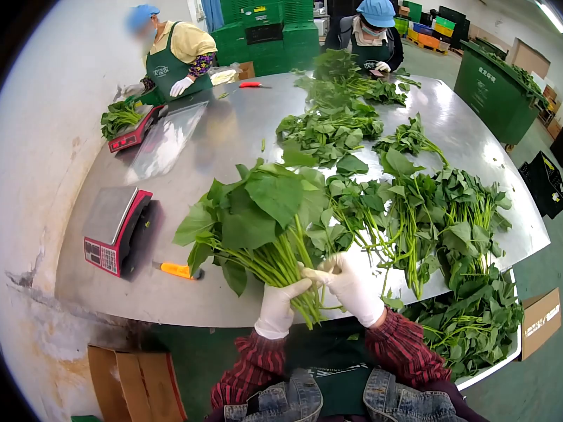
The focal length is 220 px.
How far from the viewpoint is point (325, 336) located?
1.645ft

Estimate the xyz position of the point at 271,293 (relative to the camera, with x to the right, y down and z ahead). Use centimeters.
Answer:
(-1.9, 14.2, 35.4)

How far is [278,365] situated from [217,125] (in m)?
1.556

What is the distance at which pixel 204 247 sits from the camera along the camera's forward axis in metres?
0.340

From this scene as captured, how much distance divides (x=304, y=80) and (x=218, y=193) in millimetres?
927

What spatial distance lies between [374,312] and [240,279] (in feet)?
0.819

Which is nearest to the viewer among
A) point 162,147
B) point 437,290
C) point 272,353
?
point 272,353

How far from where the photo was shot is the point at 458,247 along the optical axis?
1.338ft

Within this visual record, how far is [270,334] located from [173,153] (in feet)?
2.750

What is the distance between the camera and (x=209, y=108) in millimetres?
1294

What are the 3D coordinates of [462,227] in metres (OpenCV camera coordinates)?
(0.452, 0.035, 0.401)

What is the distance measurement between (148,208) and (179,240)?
0.487 metres

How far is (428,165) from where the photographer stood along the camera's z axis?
0.675 m

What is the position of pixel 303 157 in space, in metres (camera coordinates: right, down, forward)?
(0.033, -0.081, 0.320)

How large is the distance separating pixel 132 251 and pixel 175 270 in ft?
0.794

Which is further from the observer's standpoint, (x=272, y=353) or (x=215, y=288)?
(x=215, y=288)

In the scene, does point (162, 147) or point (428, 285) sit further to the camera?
point (162, 147)

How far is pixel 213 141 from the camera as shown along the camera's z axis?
5.030 feet

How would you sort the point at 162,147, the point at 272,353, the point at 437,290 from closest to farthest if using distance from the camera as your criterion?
1. the point at 272,353
2. the point at 437,290
3. the point at 162,147

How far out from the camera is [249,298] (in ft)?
1.703

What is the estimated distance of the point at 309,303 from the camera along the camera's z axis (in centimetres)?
35.4

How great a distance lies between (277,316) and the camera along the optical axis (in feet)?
1.075

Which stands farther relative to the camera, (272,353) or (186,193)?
(186,193)
